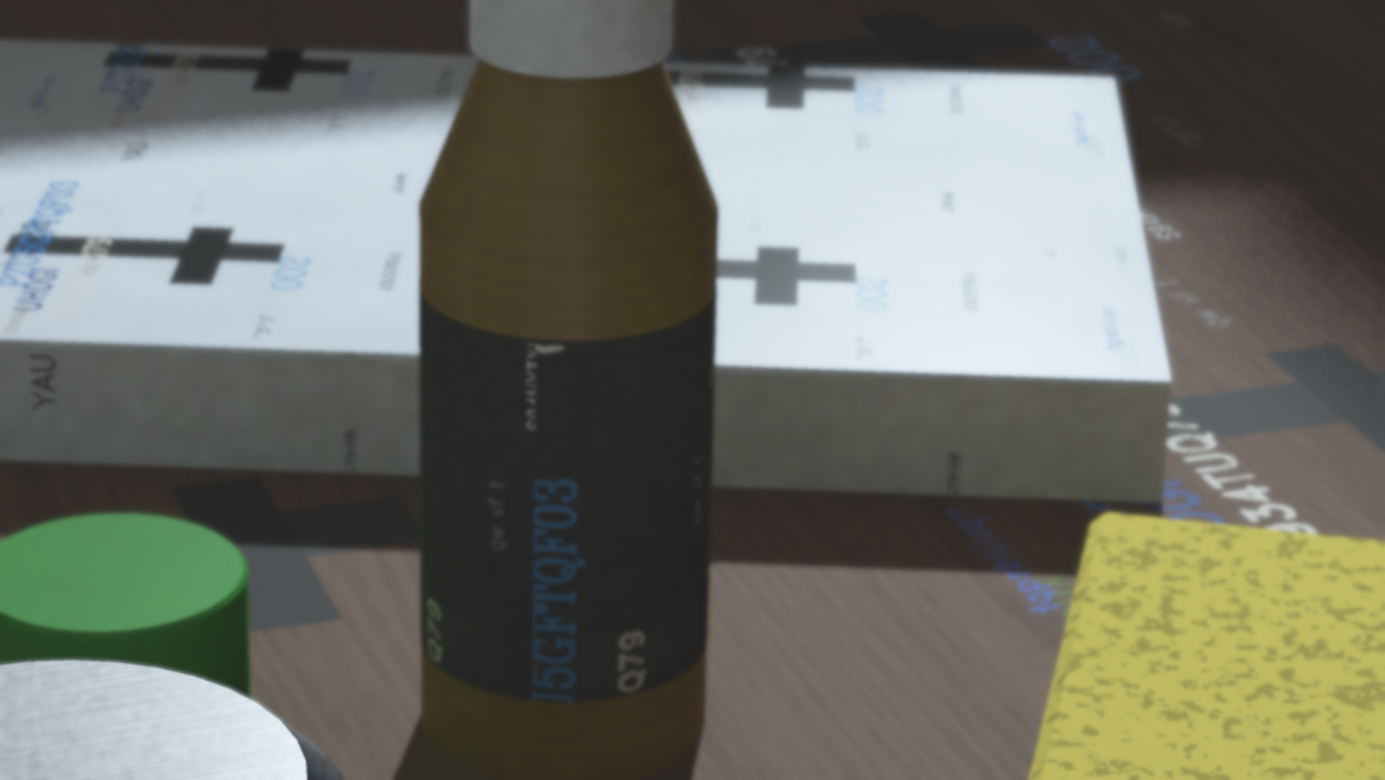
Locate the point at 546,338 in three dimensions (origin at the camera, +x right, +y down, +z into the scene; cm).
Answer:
(-2.1, -0.8, 57.8)

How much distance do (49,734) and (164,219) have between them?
1.396 ft

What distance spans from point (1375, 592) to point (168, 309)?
0.794 feet

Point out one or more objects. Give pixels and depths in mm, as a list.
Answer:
- bottle (566, 401): 582 mm

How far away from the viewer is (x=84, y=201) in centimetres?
76.9

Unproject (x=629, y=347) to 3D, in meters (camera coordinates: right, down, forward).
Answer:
(-0.009, -0.006, 0.581)

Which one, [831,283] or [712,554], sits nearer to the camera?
[712,554]

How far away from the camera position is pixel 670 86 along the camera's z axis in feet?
1.919

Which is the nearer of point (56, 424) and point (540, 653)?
point (540, 653)

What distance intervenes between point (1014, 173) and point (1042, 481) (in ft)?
0.349

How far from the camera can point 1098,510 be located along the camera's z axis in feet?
2.314

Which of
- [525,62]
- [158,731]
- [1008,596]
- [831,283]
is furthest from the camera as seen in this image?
[831,283]

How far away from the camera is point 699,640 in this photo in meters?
0.615

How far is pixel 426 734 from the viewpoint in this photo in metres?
0.621

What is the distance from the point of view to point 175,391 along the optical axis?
707mm

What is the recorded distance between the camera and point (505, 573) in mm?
595

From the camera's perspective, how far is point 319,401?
0.707 metres

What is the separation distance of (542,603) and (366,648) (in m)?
0.063
